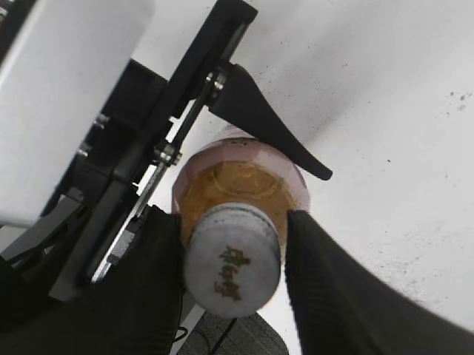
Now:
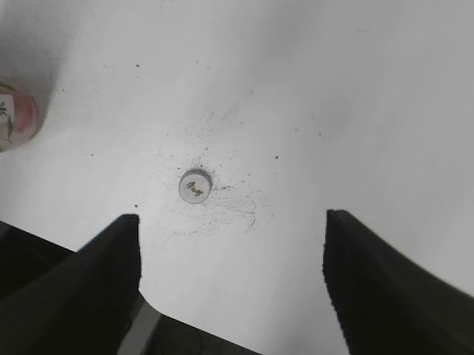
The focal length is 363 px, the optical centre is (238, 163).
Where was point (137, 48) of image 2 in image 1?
[398, 146]
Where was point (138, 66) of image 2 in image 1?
[390, 161]
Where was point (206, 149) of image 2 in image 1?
[417, 259]
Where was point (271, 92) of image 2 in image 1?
out of view
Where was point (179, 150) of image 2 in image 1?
[390, 251]
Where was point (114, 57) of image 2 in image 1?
[372, 146]
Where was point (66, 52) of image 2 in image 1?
[329, 126]
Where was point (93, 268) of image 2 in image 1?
on the gripper
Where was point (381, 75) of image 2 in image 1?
out of view
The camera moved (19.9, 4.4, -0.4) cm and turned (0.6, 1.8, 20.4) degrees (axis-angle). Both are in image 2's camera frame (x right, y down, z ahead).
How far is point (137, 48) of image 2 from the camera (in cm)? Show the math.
Match in image 1: (398, 146)
Lens distortion: small
With the camera's turn undone = (398, 146) rotated by (-0.6, -1.8, -20.4) degrees = (370, 98)
Shift in x = 370 - 137 = 233 px
Pixels from centre = 370 - 238 = 132 px
Depth = (focal length * move right - pixels from centre * move ahead) / shift = (363 * 19.9 - 132 * (-0.4)) / 233 = (7223.7 - (-52.8)) / 233 = 7276.5 / 233 = 31.2 cm
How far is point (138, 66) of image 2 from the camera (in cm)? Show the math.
Match in image 1: (390, 161)
Lens distortion: small
With the camera's turn undone = (390, 161) rotated by (-0.6, -1.8, -20.4) degrees = (368, 115)
Shift in x = 368 - 138 = 230 px
Pixels from centre = 368 - 238 = 130 px
Depth = (focal length * move right - pixels from centre * move ahead) / shift = (363 * 19.9 - 130 * (-0.4)) / 230 = (7223.7 - (-52)) / 230 = 7275.7 / 230 = 31.6 cm
